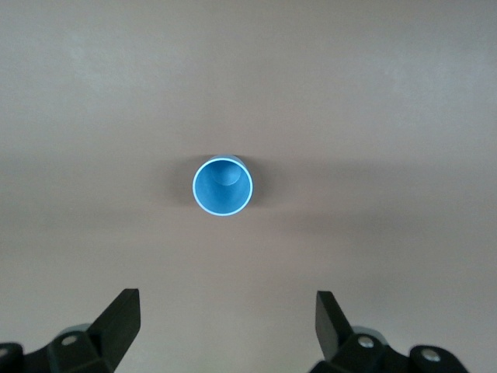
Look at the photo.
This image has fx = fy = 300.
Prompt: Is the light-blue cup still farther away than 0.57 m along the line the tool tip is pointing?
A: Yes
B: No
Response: B

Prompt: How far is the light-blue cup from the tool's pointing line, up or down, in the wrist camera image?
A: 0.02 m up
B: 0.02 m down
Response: A

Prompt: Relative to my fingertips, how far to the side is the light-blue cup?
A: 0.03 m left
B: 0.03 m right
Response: A

